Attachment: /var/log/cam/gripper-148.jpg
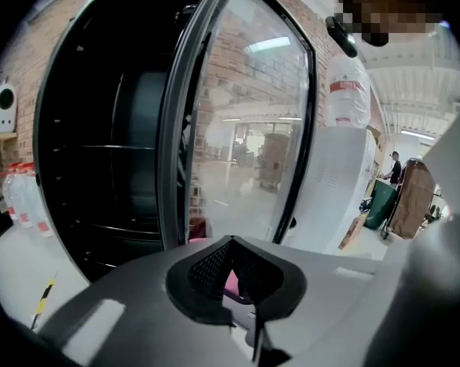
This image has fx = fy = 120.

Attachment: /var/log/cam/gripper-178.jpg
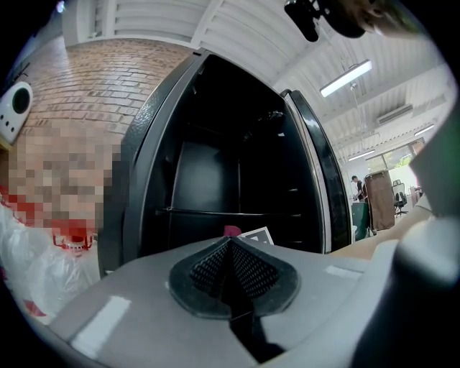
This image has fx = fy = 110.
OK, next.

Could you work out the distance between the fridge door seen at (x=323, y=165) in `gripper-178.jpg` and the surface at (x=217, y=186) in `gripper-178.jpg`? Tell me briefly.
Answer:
37.5 centimeters
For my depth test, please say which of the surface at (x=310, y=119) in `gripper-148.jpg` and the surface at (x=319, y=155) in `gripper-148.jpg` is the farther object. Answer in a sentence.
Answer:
The surface at (x=319, y=155) in `gripper-148.jpg` is the more distant one.
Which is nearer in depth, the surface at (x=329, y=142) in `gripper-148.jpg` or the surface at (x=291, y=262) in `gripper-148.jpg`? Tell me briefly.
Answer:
The surface at (x=291, y=262) in `gripper-148.jpg`, I think.
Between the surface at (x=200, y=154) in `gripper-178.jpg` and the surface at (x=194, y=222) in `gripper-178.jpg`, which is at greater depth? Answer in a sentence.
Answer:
The surface at (x=200, y=154) in `gripper-178.jpg` is the more distant one.
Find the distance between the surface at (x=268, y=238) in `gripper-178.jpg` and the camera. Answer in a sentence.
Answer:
It's roughly 22.6 centimeters from the lens.
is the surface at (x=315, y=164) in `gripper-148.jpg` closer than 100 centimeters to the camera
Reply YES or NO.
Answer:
YES
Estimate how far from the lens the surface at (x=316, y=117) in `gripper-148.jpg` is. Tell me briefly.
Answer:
Maybe 29.3 centimeters.
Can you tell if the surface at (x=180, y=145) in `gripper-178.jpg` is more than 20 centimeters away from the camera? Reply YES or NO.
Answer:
YES
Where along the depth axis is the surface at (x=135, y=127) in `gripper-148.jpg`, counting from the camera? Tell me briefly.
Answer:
Depth: 36.8 centimeters.
